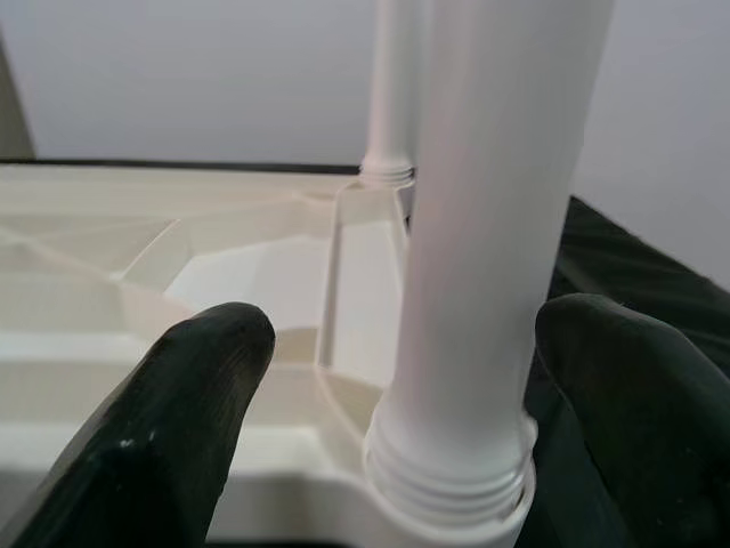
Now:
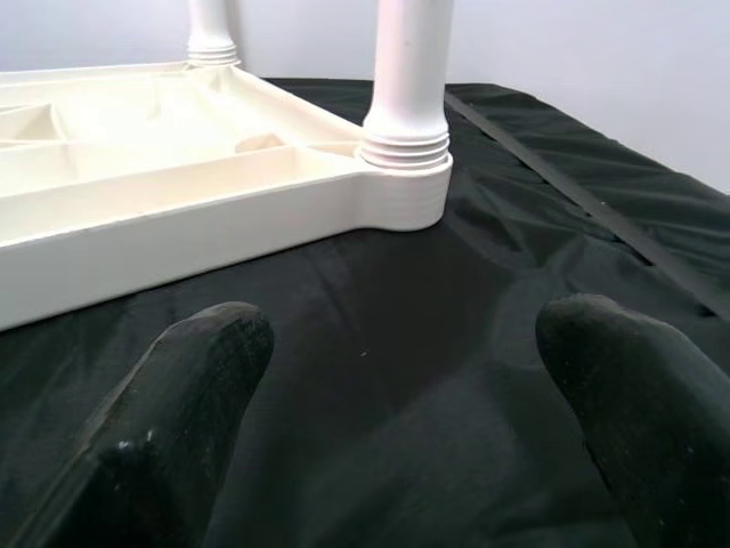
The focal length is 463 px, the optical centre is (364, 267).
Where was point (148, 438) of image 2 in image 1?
on the gripper
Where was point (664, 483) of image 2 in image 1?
on the gripper
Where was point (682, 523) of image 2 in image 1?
on the gripper
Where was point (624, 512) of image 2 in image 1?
on the gripper
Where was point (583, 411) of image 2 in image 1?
on the gripper
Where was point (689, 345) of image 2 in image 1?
on the gripper
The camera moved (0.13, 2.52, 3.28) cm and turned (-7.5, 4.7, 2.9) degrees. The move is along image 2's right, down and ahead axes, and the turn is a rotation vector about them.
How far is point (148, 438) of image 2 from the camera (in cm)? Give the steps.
Same point in image 1: it moves with the camera, so can't triangulate
Estimated depth ≈ 5.8 cm
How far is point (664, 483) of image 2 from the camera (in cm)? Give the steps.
Same point in image 1: it moves with the camera, so can't triangulate
Estimated depth ≈ 6.4 cm
